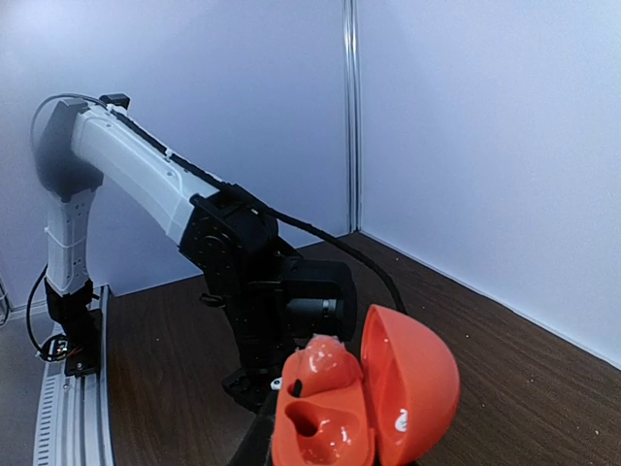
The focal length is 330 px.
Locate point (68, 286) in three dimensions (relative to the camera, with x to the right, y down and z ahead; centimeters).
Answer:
(-38.8, 8.8, 41.3)

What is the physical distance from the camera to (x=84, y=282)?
0.448 metres

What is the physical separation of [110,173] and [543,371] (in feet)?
2.100

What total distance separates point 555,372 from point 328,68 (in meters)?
0.862

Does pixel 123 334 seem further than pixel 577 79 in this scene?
Yes

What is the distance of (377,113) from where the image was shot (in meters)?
0.821

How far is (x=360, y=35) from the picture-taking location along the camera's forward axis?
79.1 cm

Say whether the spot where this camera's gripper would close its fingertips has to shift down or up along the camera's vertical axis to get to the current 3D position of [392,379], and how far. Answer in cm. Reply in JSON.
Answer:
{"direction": "up", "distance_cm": 2.4}

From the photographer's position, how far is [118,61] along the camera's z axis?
1.831 ft

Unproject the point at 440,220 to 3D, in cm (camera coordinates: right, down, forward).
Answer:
(28.7, -2.3, 72.0)

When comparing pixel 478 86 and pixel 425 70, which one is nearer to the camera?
pixel 478 86

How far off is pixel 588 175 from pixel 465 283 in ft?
1.171

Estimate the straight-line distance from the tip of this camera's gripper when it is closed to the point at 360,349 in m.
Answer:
0.441

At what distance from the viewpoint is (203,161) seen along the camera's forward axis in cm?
73.5

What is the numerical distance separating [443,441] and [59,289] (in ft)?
1.944

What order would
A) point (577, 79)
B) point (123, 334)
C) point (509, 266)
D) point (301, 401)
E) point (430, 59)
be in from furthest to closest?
point (430, 59) → point (509, 266) → point (123, 334) → point (577, 79) → point (301, 401)

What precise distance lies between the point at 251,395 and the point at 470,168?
577 millimetres

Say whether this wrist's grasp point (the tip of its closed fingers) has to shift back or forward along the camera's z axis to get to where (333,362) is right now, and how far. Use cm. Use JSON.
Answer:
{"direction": "back", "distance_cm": 1.8}

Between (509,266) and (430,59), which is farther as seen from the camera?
(430,59)

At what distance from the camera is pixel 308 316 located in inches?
10.85

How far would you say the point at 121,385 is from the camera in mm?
411

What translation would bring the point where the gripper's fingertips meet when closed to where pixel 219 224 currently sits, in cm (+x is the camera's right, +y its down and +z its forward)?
(-7.8, -5.9, 16.6)

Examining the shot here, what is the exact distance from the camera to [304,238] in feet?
3.047

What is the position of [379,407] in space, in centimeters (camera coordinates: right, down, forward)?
(1.4, 3.7, 6.2)

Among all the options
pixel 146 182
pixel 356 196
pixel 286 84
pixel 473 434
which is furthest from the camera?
pixel 356 196

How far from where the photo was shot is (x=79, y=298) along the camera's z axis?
447 mm

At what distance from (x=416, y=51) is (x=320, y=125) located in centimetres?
32.9
